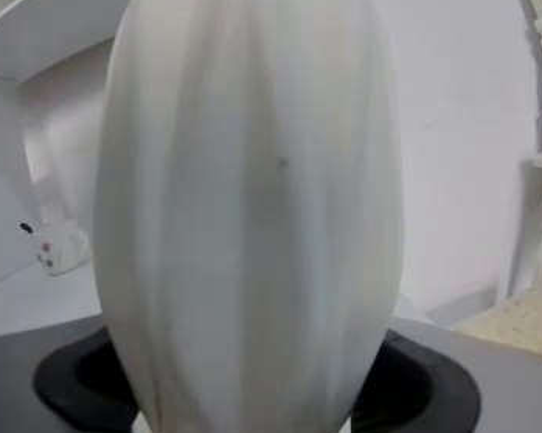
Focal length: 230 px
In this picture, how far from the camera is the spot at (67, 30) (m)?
~0.322 meters
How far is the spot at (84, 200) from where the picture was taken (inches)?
~21.5 inches
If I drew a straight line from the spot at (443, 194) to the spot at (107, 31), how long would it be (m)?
~0.948 meters
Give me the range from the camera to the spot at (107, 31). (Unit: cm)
~39.1 centimeters
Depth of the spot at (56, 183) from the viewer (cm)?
~52.9 centimeters
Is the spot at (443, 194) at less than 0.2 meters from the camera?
No
